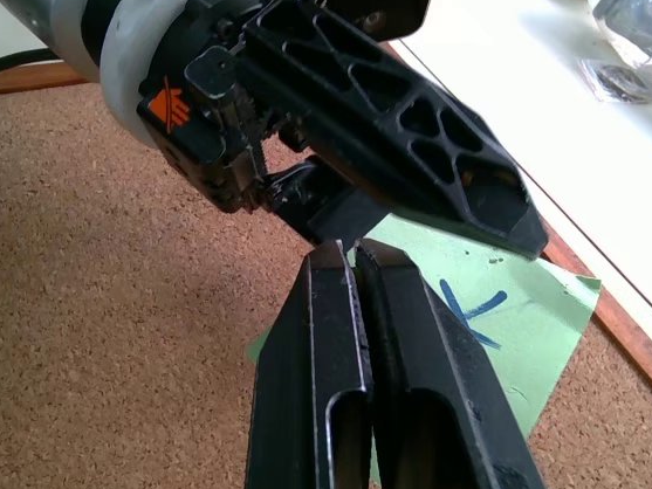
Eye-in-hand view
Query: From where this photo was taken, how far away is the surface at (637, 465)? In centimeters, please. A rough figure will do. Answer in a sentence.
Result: The z-distance from the camera to the surface at (637, 465) is 19 centimeters.
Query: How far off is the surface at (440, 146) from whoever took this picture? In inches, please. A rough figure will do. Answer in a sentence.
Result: The surface at (440, 146) is at a depth of 4 inches.
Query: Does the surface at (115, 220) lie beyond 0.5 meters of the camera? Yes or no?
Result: no
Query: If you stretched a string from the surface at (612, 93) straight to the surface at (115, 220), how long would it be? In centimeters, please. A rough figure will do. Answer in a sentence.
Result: The direct distance between the surface at (612, 93) and the surface at (115, 220) works out to 39 centimeters.
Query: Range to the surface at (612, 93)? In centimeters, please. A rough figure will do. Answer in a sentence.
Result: The surface at (612, 93) has a depth from the camera of 38 centimeters.
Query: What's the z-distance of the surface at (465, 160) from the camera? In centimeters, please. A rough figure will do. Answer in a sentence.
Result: Relative to the camera, the surface at (465, 160) sits at a depth of 10 centimeters.
